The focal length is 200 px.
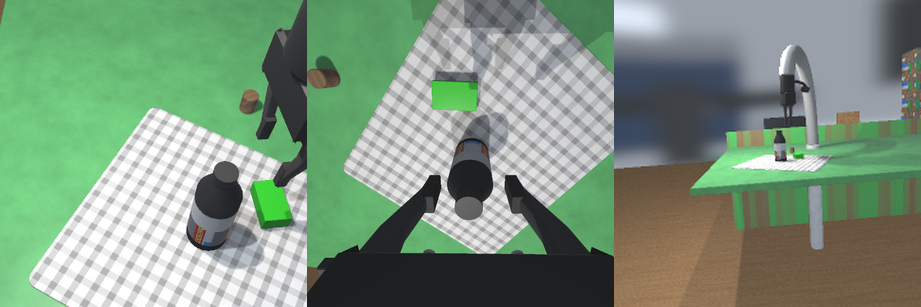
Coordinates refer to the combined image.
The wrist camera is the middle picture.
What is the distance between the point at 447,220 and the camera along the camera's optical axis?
41.3 centimetres

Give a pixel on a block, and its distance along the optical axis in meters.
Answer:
(454, 95), 0.293 meters

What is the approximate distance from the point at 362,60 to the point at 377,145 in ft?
0.448

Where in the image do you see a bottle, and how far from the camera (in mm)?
(470, 178), 232 mm

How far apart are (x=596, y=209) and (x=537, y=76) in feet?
0.916

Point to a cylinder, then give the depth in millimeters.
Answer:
[323,78], 291 millimeters

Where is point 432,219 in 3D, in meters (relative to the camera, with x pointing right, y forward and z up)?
(-0.056, 0.414, -0.135)

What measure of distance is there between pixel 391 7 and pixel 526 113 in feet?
0.807

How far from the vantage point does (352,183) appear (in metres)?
0.397

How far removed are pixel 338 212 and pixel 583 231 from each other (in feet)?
1.647

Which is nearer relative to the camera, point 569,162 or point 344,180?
point 569,162

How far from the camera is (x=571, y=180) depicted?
0.359 meters

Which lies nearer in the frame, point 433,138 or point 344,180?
point 433,138

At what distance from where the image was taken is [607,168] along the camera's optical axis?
0.347 metres

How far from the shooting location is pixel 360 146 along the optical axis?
364 mm

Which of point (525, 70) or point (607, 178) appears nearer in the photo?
point (525, 70)

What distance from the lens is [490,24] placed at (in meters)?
0.278

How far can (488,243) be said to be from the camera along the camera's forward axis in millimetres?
428

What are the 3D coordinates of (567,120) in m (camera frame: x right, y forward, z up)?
(0.171, 0.319, 0.053)

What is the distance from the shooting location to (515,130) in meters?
0.332
